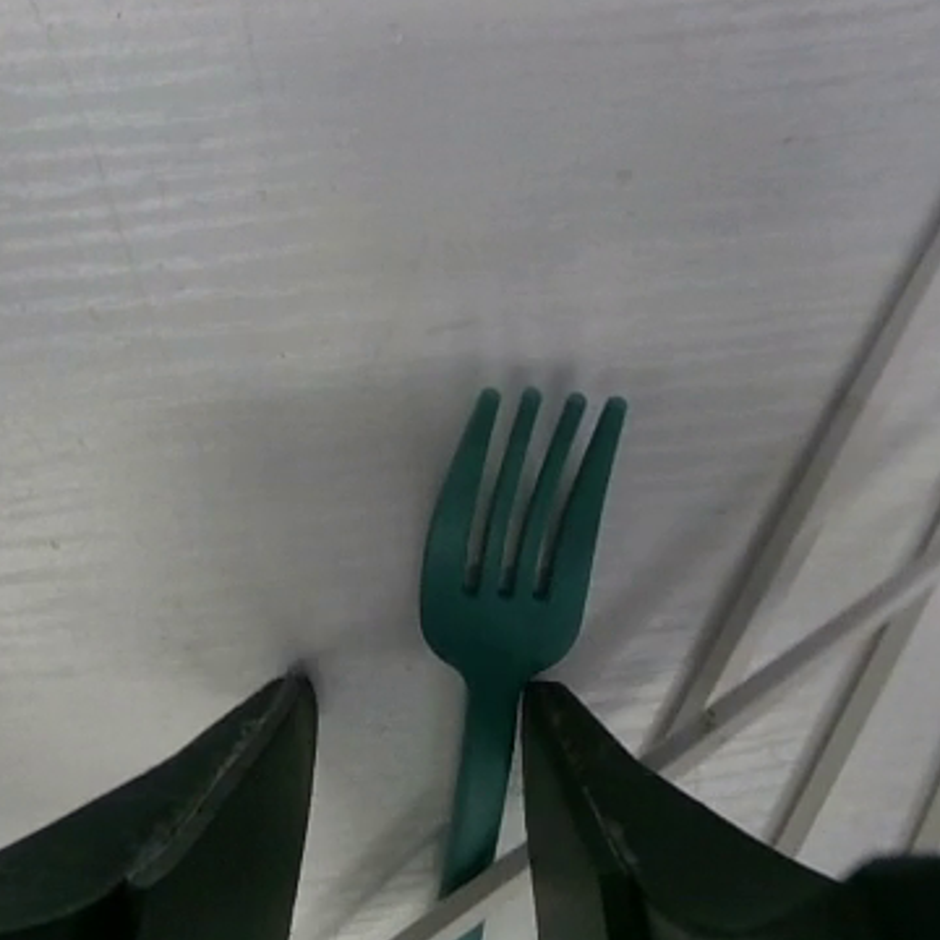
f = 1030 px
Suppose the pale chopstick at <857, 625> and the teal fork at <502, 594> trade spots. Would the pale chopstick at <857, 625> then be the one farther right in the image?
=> No.
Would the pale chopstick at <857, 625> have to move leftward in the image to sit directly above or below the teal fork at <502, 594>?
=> Yes.
